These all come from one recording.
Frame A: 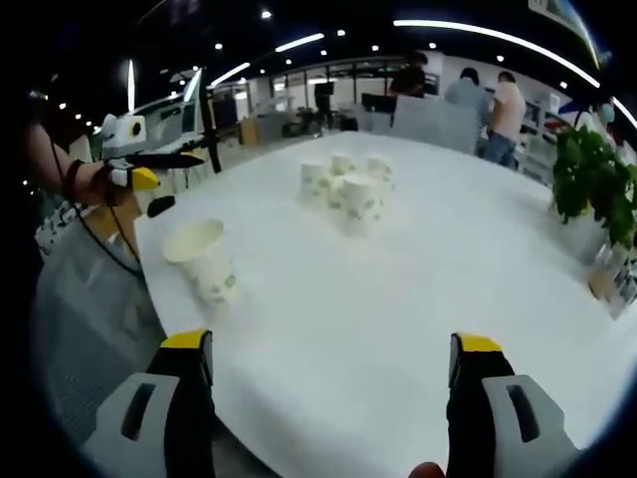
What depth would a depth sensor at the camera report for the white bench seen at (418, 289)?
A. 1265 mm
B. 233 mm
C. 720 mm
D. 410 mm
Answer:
B. 233 mm
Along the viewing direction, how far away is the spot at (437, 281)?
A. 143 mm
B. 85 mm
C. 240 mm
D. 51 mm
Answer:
C. 240 mm
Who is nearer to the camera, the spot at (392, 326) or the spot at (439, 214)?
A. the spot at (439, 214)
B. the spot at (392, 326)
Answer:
B. the spot at (392, 326)
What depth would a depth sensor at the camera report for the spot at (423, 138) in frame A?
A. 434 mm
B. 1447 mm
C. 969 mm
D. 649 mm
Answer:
C. 969 mm
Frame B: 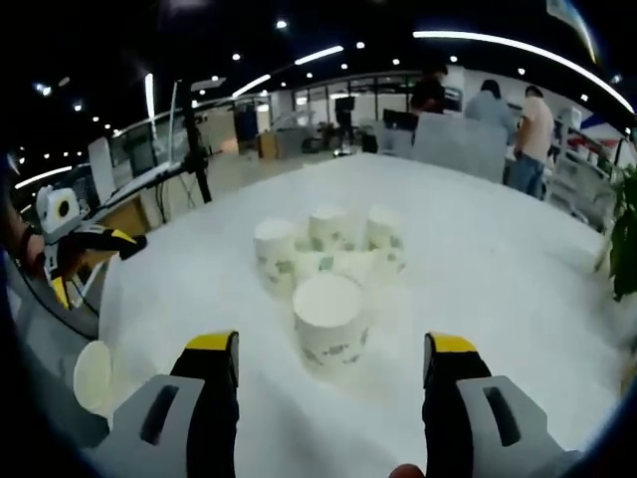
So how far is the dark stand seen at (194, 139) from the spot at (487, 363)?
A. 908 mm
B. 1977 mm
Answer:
A. 908 mm
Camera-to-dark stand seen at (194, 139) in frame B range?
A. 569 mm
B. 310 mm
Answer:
A. 569 mm
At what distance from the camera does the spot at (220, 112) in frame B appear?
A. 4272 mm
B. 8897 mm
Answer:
A. 4272 mm
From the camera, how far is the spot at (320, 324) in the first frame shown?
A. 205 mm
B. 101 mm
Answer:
A. 205 mm
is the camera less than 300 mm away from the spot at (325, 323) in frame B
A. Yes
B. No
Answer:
A. Yes
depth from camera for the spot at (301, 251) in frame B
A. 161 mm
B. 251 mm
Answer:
B. 251 mm
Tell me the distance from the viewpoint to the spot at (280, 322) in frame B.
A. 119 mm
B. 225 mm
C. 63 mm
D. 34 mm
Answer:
B. 225 mm
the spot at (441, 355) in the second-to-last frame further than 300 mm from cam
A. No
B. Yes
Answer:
A. No
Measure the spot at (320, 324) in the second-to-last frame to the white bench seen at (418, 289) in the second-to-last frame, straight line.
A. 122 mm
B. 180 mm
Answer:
A. 122 mm
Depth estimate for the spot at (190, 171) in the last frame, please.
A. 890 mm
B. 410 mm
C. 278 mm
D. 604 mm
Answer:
D. 604 mm
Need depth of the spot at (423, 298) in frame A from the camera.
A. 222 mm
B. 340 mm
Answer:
A. 222 mm
